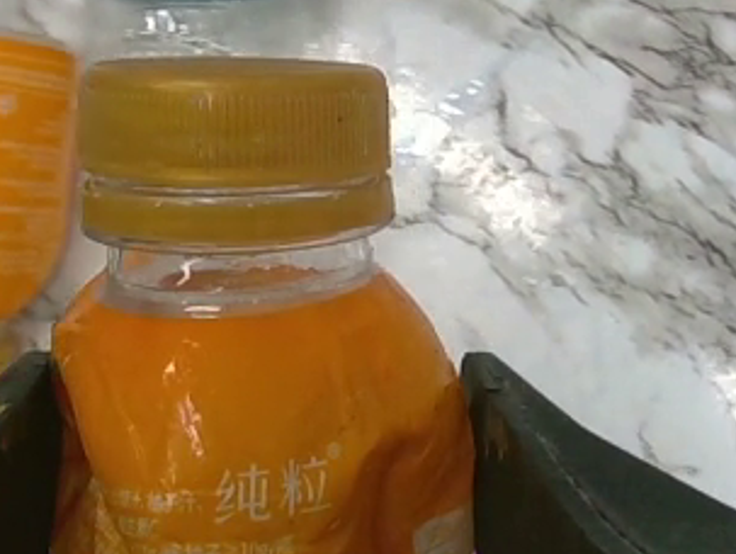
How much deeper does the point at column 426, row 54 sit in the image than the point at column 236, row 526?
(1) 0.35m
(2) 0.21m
(2) 0.21m
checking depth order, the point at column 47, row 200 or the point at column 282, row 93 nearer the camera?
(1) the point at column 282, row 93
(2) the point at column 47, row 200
(1) the point at column 282, row 93
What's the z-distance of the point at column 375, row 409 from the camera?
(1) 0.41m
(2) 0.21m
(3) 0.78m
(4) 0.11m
(4) 0.11m
